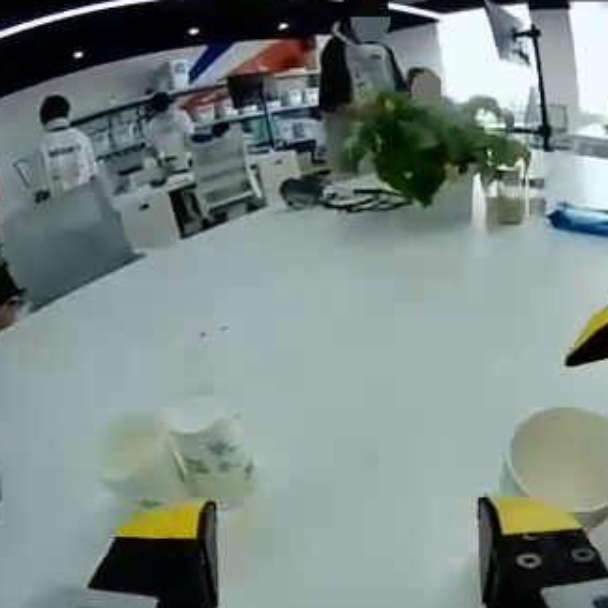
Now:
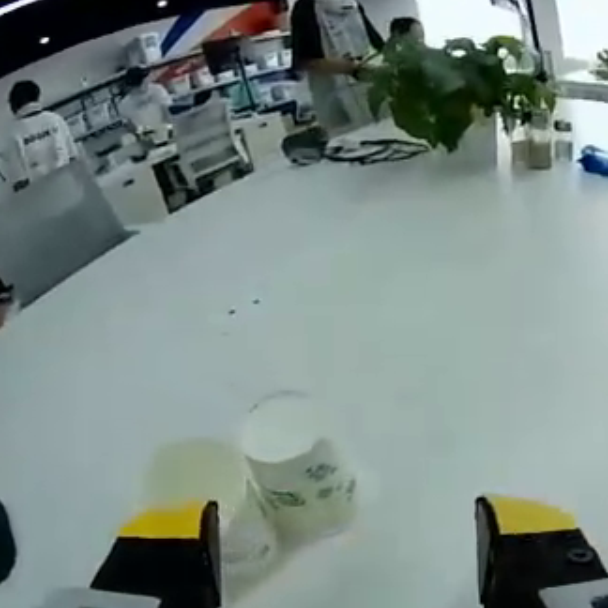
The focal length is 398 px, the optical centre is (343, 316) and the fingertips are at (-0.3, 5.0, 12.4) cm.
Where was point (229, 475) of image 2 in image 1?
[156, 442]
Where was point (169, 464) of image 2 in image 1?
[121, 432]
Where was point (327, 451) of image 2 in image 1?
[227, 433]
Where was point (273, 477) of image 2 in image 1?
[187, 447]
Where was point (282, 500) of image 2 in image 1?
[193, 466]
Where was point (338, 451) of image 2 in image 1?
[238, 436]
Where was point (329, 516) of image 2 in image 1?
[229, 489]
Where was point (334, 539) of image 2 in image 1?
[235, 509]
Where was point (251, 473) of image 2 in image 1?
[174, 444]
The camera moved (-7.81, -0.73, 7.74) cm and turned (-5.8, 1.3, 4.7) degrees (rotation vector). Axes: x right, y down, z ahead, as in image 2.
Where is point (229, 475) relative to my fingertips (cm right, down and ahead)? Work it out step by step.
Same point in image 1: (156, 442)
Lens distortion: too large to triangulate
Estimated depth ≈ 19.3 cm
Right of the camera ≈ -6.0 cm
Down from the camera ≈ 8.5 cm
Offset = (right, down, depth) - fingertips = (-6.0, 8.5, 19.3) - (-0.3, 5.0, 12.4) = (-5.7, 3.5, 6.9) cm
Between the fingers? no
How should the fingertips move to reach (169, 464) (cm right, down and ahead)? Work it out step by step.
Same point in image 1: (121, 432)
Lens distortion: too large to triangulate
Estimated depth ≈ 20.3 cm
Right of the camera ≈ -10.1 cm
Down from the camera ≈ 8.6 cm
Offset = (right, down, depth) - fingertips = (-10.1, 8.6, 20.3) - (-0.3, 5.0, 12.4) = (-9.8, 3.6, 7.9) cm
Between the fingers? no
